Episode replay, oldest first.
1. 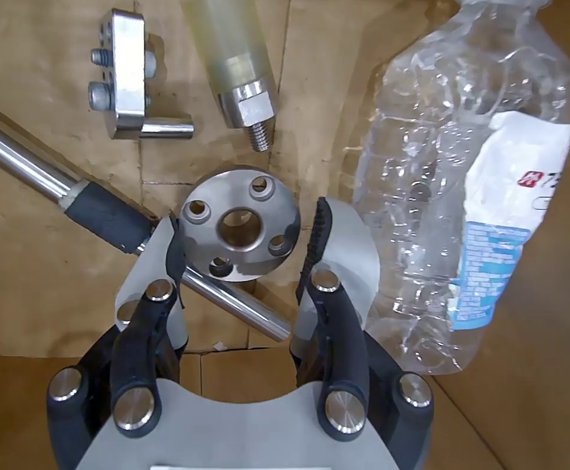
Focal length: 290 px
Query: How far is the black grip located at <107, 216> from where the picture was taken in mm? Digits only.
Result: 113
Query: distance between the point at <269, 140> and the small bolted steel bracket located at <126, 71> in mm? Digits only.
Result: 63
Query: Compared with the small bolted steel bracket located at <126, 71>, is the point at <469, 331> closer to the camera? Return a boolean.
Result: false
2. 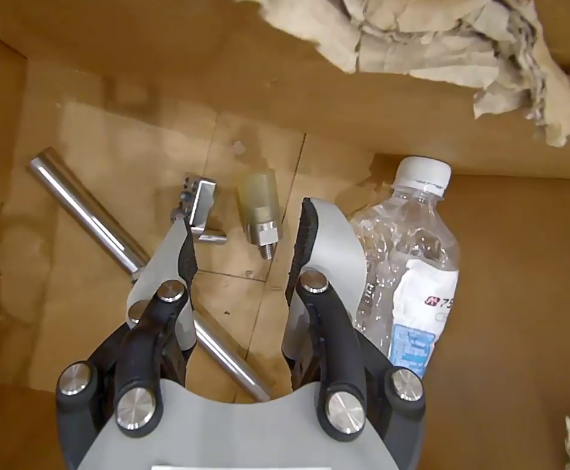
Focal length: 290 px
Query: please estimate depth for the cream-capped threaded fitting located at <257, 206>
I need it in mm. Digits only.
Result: 174
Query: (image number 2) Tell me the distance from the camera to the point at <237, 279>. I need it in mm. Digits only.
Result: 202
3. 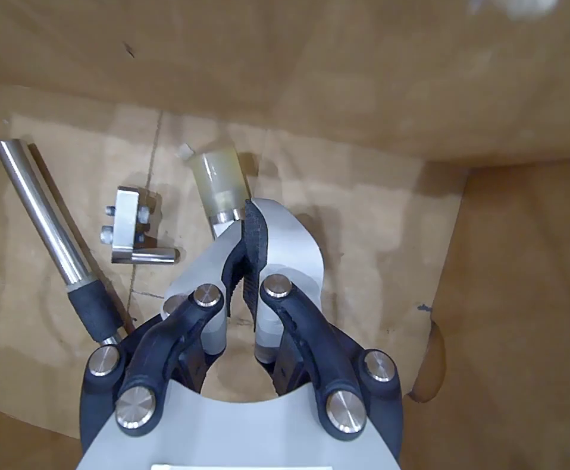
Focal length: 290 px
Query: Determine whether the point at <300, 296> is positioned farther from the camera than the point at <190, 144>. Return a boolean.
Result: false
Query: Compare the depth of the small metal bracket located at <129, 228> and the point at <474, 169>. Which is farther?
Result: point at <474, 169>
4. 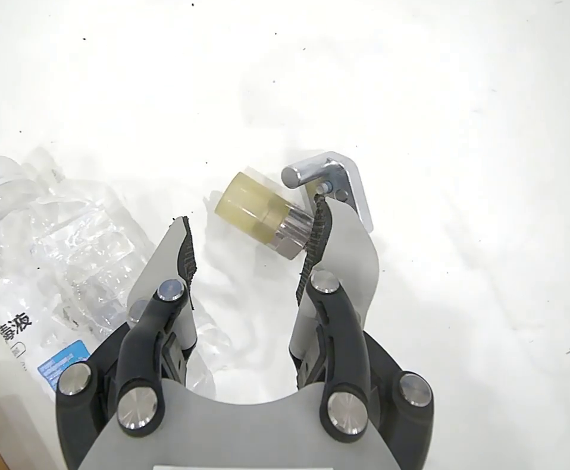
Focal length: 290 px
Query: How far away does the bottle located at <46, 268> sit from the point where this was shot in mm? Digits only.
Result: 124
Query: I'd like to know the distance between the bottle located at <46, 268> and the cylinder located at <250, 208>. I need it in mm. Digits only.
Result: 101
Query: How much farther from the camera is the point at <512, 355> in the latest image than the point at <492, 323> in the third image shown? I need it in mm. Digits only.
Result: 41
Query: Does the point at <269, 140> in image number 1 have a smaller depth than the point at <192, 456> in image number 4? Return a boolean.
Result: false
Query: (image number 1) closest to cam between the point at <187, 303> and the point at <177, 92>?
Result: point at <177, 92>
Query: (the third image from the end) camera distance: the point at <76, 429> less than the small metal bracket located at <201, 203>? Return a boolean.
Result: true
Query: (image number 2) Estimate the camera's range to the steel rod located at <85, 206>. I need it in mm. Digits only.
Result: 154
